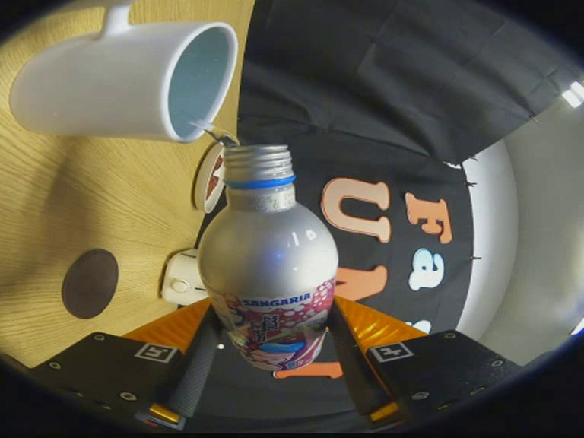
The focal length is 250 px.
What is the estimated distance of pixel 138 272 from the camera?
0.302 metres

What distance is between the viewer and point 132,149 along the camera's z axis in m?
0.200

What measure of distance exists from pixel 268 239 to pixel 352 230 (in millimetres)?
870

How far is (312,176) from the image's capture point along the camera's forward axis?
0.956 metres

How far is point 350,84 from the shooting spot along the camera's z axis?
0.704m

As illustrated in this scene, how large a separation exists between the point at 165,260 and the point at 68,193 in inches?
13.12

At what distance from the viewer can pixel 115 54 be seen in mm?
48

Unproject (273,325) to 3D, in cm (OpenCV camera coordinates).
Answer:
(-0.8, 5.7, 10.6)

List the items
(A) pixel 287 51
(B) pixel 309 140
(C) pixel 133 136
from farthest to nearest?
(B) pixel 309 140
(A) pixel 287 51
(C) pixel 133 136

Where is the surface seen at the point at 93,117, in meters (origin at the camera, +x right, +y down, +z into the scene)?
(-0.074, -0.044, 0.064)

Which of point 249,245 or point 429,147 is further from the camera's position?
point 429,147

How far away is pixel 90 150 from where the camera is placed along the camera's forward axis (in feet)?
0.434

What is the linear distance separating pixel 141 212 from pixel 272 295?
0.251 meters

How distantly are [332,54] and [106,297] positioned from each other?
83.5 centimetres

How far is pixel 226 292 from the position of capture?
0.099m

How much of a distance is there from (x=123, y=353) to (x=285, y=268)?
0.076m

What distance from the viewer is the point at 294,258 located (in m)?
0.098

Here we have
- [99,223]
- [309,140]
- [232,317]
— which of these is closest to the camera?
[232,317]

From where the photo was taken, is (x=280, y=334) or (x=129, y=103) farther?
(x=280, y=334)

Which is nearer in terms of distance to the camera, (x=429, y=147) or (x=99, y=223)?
(x=99, y=223)

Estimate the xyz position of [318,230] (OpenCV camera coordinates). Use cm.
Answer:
(1.2, 0.6, 11.0)

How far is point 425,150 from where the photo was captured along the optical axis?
1015 millimetres
